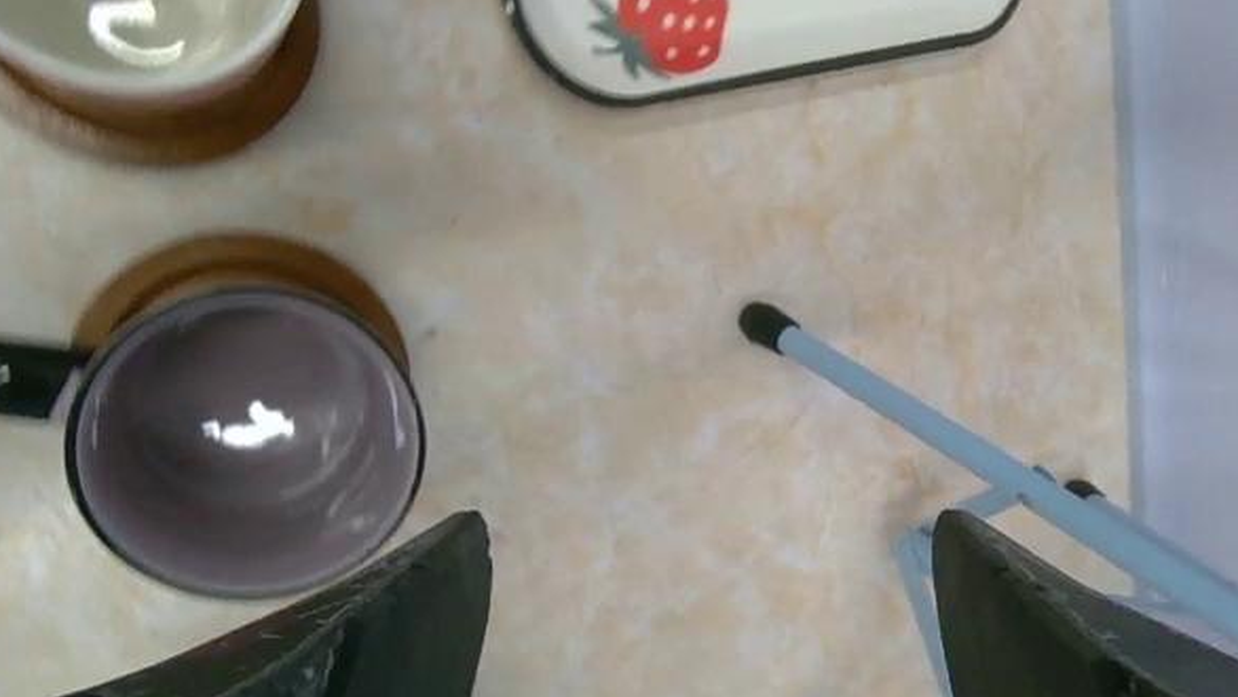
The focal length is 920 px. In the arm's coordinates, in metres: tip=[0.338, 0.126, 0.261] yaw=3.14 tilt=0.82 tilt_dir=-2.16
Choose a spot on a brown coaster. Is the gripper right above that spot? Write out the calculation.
Brown coaster: pixel (203, 134)
Spot straight below the gripper: (399, 343)
Gap right in the picture ≈ -0.059 m
Gap up in the picture ≈ 0.076 m
Picture right, in the arm's axes = (cos(yaw), sin(yaw)) = (cos(3.14), sin(3.14)) = (-1.000, 0.002)
Picture up, in the arm's axes = (-sin(yaw), cos(yaw)) = (-0.002, -1.000)
Move = gap right × picture right + gap up × picture up = -0.059 × (-1.000, 0.002) + 0.076 × (-0.002, -1.000) = (0.059, -0.076) m
Goal = tip + move = (0.338, 0.126) + (0.059, -0.076) = (0.397, 0.050) m
Distance to move = √(0.059² + (-0.076)²) = 0.096 m
Lined up (within 0.02 m)? 0.096 ≥ 0.02, so no
